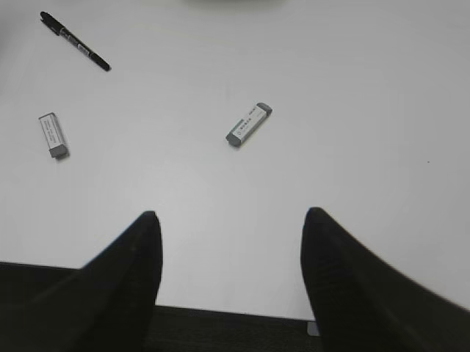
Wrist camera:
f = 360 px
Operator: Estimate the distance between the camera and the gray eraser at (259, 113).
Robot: About 387 millimeters.
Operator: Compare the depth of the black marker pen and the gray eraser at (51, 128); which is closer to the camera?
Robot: The gray eraser.
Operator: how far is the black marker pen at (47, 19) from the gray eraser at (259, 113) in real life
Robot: About 311 millimeters.
